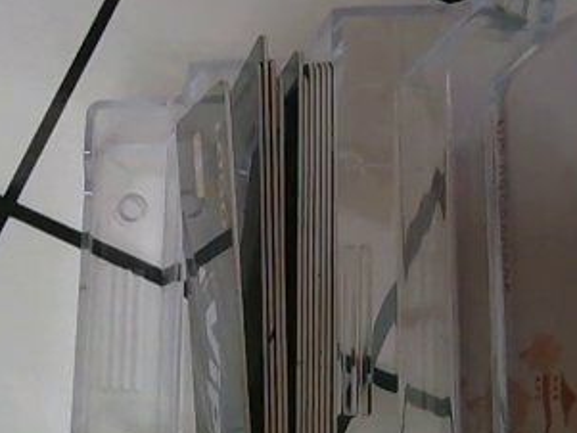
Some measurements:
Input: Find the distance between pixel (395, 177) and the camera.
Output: 19.5 cm
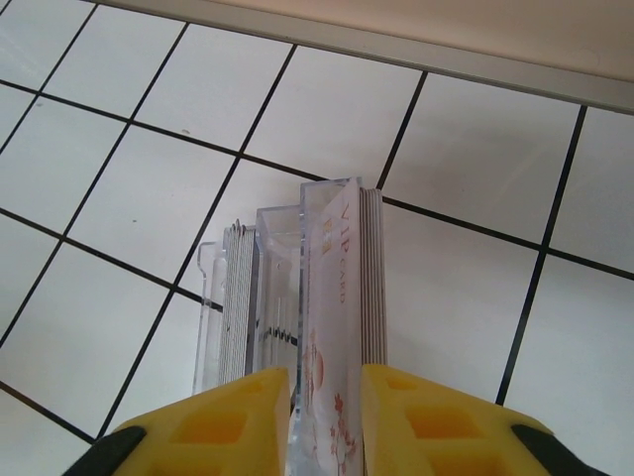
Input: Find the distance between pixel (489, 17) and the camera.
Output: 24.9 cm
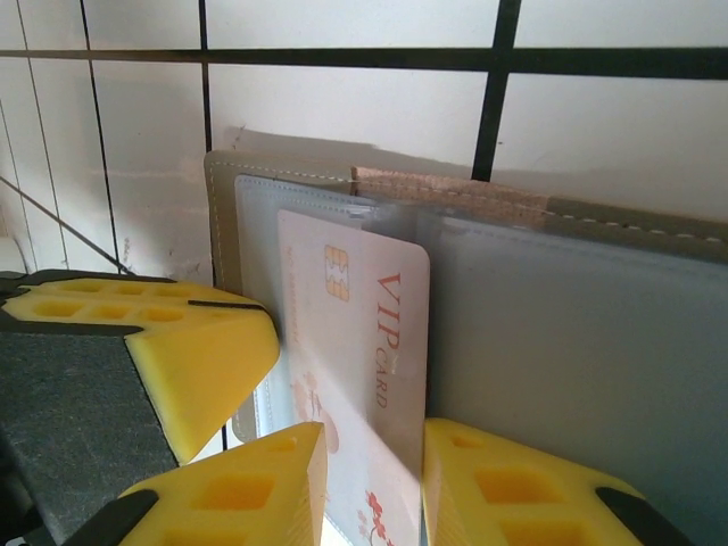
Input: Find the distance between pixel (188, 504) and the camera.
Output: 6.1 cm
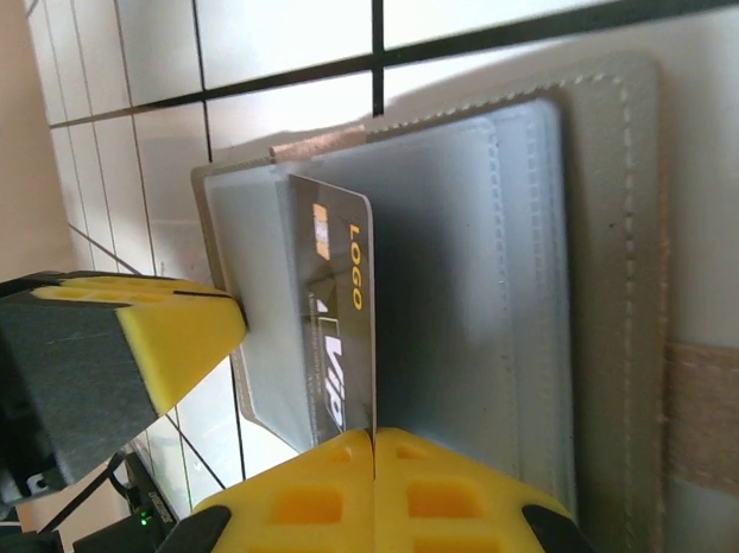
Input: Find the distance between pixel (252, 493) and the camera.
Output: 6.7 cm
